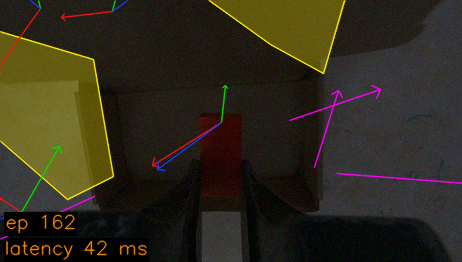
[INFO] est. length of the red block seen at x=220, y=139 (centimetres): 4.9
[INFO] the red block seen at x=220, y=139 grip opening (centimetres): 2.4
